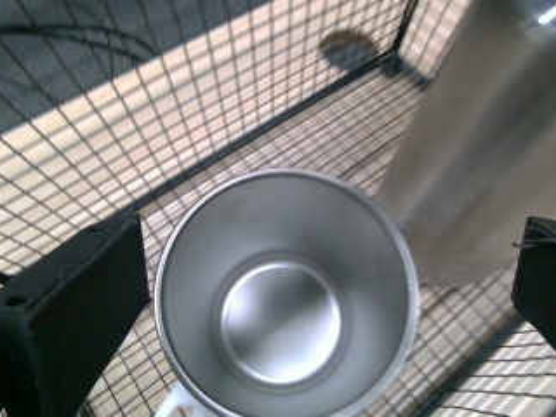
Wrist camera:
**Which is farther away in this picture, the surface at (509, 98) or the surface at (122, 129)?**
The surface at (122, 129).

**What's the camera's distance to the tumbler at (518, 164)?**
11.8 cm.

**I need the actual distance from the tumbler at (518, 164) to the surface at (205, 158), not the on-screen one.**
19.7 cm.

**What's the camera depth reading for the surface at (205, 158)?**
26.6 cm.

